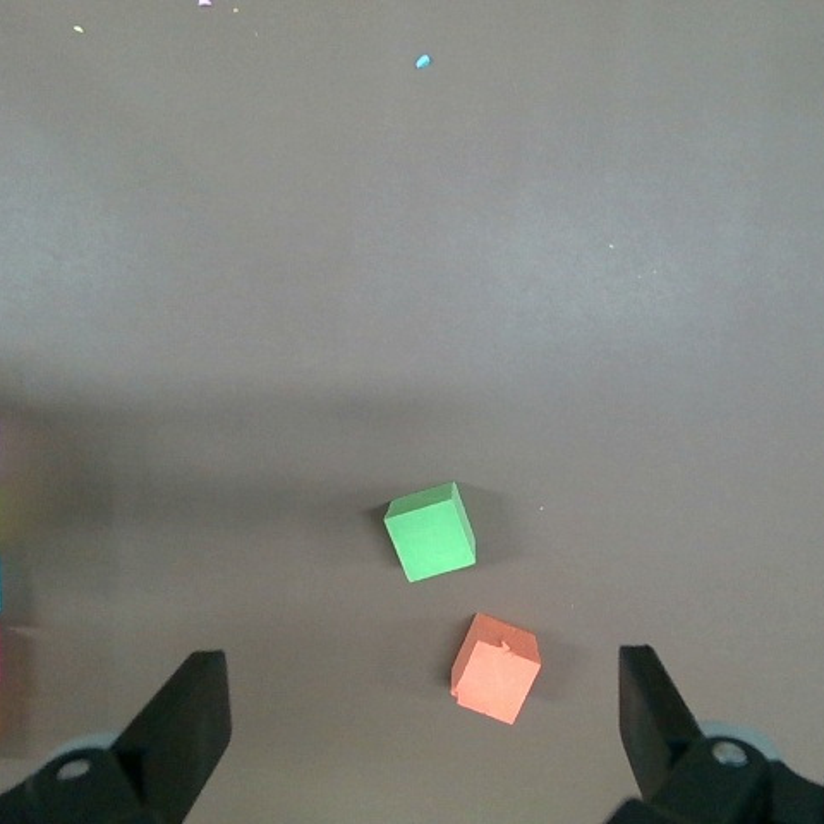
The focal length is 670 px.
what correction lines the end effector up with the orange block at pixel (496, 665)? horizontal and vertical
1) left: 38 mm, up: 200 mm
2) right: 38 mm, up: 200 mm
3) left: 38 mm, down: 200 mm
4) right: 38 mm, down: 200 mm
4
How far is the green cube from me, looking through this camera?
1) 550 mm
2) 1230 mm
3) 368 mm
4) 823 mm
1
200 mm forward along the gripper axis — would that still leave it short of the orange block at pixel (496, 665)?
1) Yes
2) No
1
